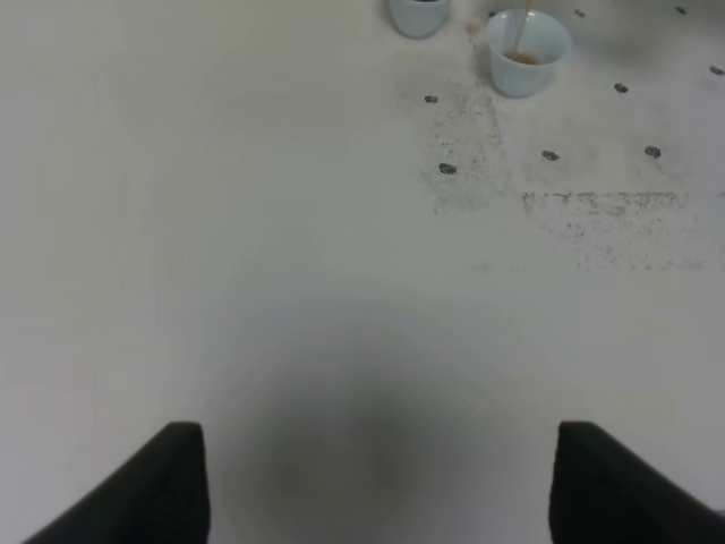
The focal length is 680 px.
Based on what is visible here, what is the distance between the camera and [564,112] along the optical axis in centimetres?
49.7

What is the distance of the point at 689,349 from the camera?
402mm

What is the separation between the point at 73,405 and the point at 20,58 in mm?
270

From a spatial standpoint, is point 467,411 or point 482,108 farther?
point 482,108

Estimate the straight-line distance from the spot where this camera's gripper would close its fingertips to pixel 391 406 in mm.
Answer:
252

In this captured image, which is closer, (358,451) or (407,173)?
(358,451)

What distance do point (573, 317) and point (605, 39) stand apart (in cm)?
26.2

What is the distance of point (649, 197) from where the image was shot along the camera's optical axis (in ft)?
1.51

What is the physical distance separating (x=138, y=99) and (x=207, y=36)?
0.08m

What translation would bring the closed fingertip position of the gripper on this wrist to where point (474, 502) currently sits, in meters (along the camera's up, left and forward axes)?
(-0.085, -0.050, 0.227)

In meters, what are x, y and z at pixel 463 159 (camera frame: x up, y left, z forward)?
(0.079, -0.064, 0.466)

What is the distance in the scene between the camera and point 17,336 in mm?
377

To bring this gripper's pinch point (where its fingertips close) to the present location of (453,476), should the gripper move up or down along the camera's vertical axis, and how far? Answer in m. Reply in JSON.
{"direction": "down", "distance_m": 0.073}

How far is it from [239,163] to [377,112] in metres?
0.11

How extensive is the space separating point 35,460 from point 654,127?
44.7 centimetres

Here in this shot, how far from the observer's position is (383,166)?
45.9 centimetres

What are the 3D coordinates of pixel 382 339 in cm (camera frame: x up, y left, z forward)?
(-3.6, -0.8, 39.1)

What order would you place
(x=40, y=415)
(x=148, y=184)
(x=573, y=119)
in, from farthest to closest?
(x=573, y=119)
(x=148, y=184)
(x=40, y=415)

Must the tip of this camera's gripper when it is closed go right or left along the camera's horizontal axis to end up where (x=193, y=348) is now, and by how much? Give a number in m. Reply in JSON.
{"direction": "left", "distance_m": 0.100}

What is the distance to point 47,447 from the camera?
13.65 inches

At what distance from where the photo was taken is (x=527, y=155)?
472mm

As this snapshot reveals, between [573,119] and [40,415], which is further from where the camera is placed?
[573,119]

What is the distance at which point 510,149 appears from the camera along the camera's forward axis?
0.47m

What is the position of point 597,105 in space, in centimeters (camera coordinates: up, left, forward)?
(12.4, -16.6, 50.4)

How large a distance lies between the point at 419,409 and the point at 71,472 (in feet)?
0.58

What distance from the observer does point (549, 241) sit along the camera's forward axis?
0.43 meters

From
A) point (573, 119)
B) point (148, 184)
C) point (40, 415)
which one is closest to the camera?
point (40, 415)
